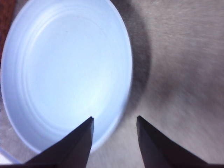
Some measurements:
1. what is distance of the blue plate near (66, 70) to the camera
about 8.1 in
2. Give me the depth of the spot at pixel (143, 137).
about 4.0 in
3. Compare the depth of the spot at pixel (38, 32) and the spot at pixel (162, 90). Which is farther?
the spot at pixel (38, 32)
